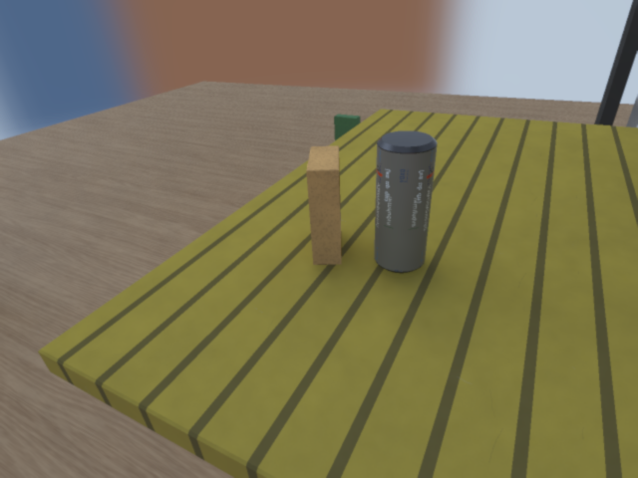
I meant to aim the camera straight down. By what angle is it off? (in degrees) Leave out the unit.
58
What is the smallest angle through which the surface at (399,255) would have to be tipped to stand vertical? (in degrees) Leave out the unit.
0
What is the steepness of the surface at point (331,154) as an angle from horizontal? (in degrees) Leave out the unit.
0
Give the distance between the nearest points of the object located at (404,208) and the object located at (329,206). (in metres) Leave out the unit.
0.04
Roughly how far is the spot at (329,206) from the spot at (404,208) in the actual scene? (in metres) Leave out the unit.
0.07
